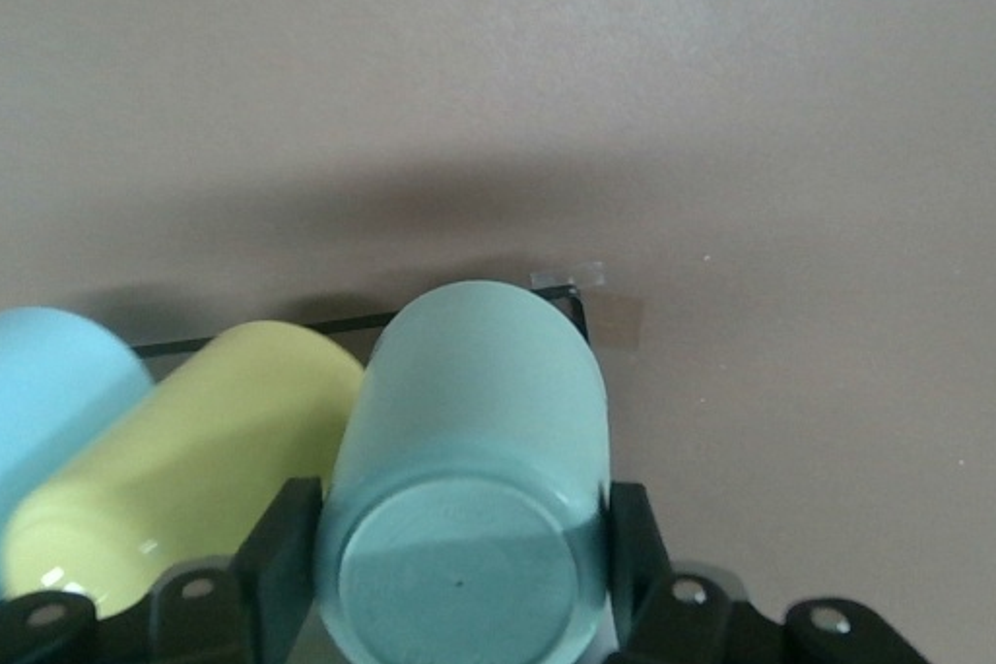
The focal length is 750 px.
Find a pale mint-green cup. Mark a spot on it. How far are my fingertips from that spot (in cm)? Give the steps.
Where the fingertips would meet: at (469, 519), depth ≈ 16.4 cm
Pale mint-green cup: at (464, 525), depth ≈ 13.4 cm
Forward = object depth − fingertip depth = 13.4 − 16.4 = -3.0 cm
Right of the fingertips ≈ 0.1 cm
Down from the fingertips ≈ -1.0 cm
Straight-line distance = √(forward² + right² + down²) = √((-3.0)² + 0.1² + (-1.0)²) = 3.2 cm
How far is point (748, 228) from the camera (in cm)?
30.9
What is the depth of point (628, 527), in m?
0.13
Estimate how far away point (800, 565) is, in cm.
34.4
